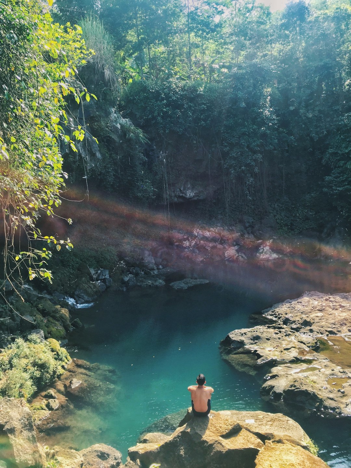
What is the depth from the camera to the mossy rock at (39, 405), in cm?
669.1
